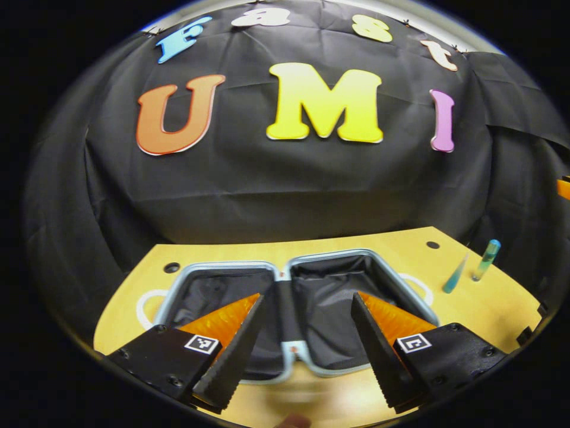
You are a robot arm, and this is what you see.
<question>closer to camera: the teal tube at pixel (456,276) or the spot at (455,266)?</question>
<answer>teal tube at pixel (456,276)</answer>
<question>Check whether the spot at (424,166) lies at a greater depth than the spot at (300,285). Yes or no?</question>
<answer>Yes.</answer>
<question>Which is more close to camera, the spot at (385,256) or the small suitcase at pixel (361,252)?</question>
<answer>small suitcase at pixel (361,252)</answer>
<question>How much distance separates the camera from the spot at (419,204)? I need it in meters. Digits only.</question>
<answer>0.577</answer>
